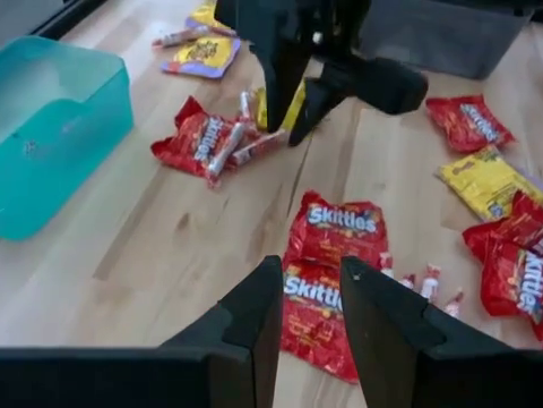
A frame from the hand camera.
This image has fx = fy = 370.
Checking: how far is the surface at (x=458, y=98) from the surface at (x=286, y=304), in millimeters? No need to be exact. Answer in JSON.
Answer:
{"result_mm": 314}
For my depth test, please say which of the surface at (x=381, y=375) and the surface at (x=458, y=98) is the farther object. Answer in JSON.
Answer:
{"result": "surface at (x=458, y=98)"}
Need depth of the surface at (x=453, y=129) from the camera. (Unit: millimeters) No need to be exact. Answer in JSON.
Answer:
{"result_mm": 380}
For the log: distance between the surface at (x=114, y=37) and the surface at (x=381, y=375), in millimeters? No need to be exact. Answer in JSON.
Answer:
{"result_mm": 543}
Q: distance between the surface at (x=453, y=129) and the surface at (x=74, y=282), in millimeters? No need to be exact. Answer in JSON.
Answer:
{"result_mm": 381}
